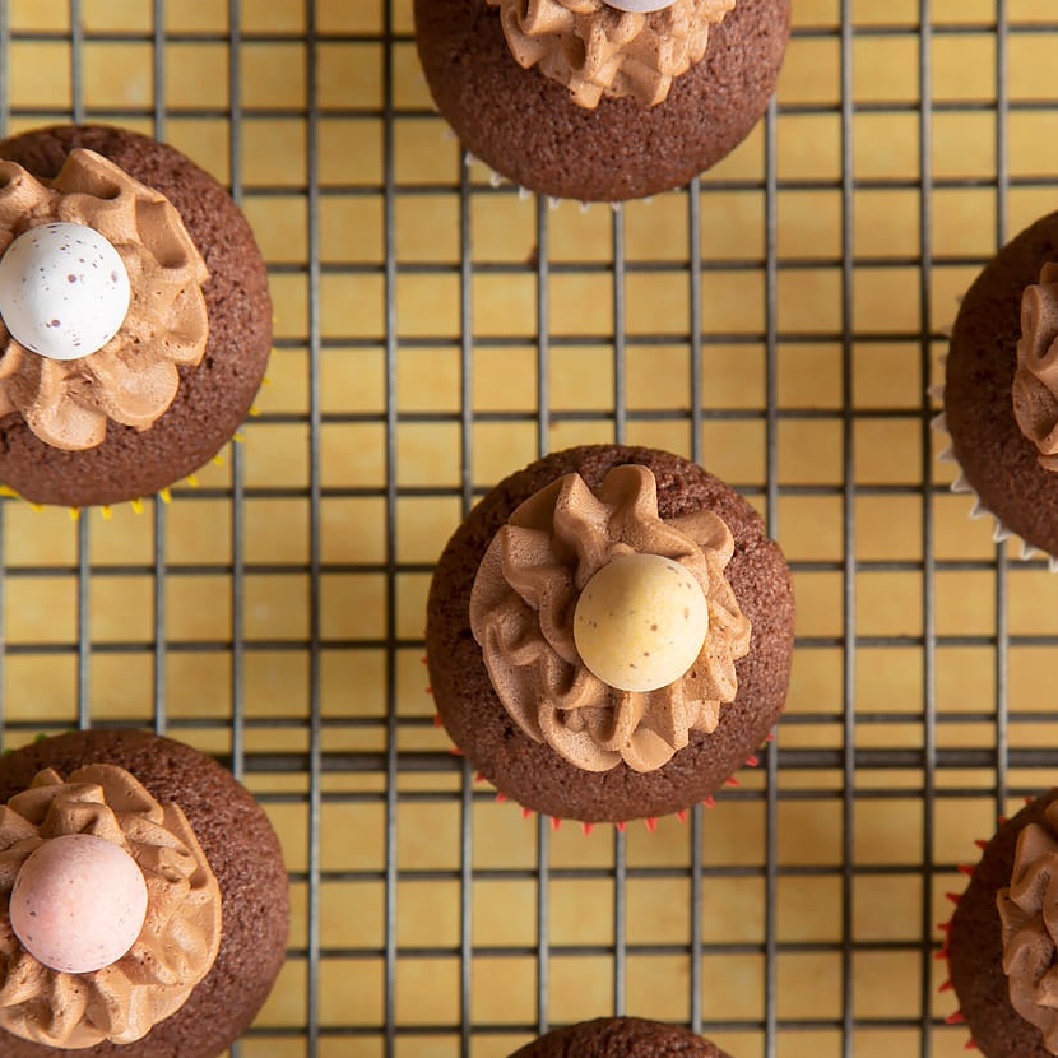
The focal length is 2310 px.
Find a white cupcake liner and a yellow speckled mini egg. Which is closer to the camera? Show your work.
White cupcake liner: pixel (994, 518), depth ~ 36.1 cm
Yellow speckled mini egg: pixel (640, 623), depth ~ 30.3 cm
Comparison: 30.3 < 36.1
Closer to the camera: yellow speckled mini egg
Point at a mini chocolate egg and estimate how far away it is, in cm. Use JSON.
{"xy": [78, 903], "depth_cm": 30.6}
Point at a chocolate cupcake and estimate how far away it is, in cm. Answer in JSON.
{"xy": [601, 9], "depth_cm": 32.0}
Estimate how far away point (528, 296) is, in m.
0.395
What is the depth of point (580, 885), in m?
0.396
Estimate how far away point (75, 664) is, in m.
0.397
